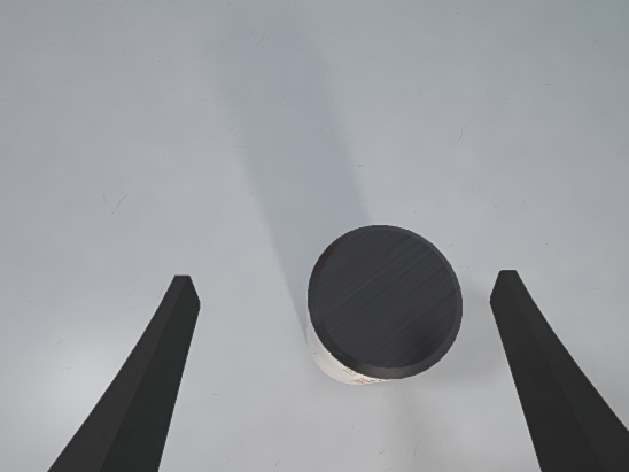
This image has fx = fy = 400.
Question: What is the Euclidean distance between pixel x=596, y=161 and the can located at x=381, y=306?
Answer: About 28.6cm.

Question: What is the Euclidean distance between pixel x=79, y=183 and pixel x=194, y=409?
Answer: About 19.3cm.

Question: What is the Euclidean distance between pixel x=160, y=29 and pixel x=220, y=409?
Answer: About 33.2cm.

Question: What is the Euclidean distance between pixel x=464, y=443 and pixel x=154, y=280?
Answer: About 23.6cm.

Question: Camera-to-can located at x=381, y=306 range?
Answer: About 16.4cm.

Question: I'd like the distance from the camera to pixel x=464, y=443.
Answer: About 25.5cm.

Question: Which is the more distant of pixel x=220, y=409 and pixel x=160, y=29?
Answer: Pixel x=160, y=29.

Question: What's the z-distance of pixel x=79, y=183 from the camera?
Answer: About 31.7cm.

